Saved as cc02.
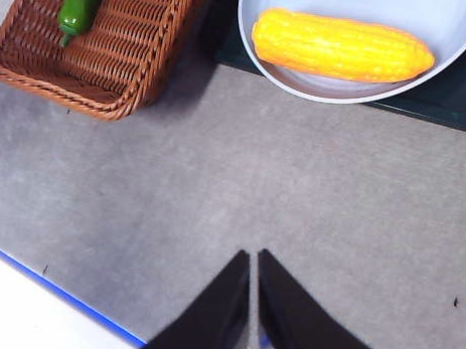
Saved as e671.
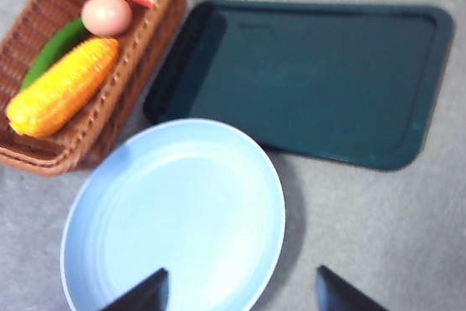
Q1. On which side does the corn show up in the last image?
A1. left

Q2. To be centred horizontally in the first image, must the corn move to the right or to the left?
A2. left

